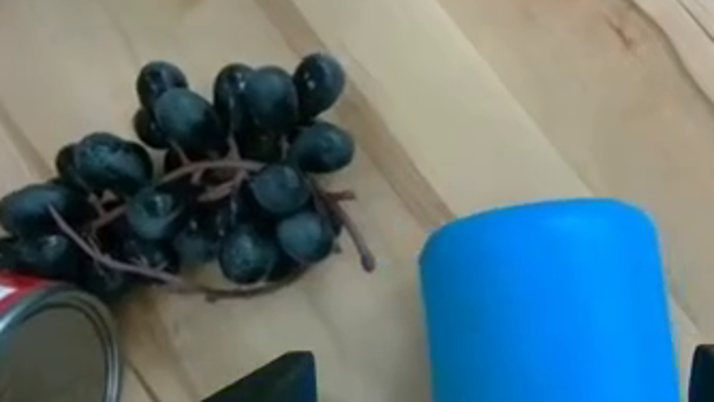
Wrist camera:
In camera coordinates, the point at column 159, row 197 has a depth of 0.241 m.
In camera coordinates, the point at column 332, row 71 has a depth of 0.245 m.
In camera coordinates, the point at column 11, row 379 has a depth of 0.212 m.
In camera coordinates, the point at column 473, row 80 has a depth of 0.261 m.
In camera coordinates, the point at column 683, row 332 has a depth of 0.226 m.
